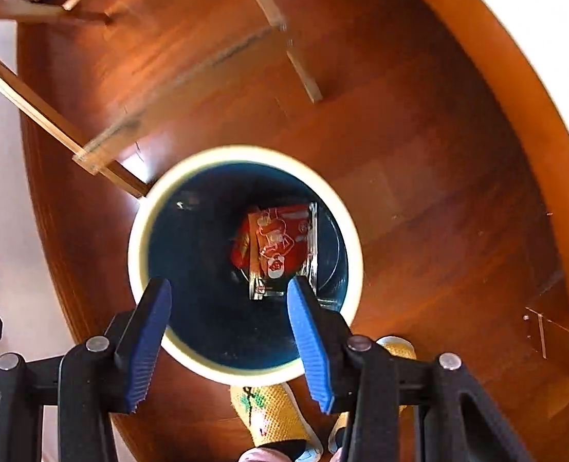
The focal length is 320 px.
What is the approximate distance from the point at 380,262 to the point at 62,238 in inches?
25.17

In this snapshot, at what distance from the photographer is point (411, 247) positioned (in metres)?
0.45

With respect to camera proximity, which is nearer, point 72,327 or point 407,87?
point 407,87

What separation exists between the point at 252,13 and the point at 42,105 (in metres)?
0.39

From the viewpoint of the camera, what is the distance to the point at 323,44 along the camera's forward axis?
1.488 feet

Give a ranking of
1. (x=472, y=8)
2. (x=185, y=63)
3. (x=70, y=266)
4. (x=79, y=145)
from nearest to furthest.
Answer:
(x=472, y=8) → (x=79, y=145) → (x=185, y=63) → (x=70, y=266)

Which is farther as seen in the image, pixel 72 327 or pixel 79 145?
pixel 72 327

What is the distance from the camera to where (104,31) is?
0.53 meters

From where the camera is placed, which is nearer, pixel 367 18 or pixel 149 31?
pixel 367 18

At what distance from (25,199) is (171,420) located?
1.915ft

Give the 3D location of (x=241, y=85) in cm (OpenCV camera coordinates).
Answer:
(-6.6, -24.2, 48.5)

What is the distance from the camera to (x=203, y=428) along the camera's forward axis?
534 millimetres

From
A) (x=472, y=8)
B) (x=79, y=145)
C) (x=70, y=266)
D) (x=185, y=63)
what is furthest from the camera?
(x=70, y=266)

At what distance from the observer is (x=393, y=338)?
0.44m

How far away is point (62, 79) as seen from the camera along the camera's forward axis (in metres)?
0.56

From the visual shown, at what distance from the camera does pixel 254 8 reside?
18.48 inches

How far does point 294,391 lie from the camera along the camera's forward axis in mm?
481

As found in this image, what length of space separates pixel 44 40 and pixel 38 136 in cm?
30.5

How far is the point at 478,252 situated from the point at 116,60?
764 mm

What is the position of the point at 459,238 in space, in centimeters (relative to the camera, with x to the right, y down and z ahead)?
(26.9, 1.7, 43.1)

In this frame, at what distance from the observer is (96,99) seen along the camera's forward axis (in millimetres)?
538

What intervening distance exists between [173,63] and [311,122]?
0.28 meters

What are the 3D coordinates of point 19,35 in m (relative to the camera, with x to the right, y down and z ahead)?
(-0.759, -0.568, 0.544)
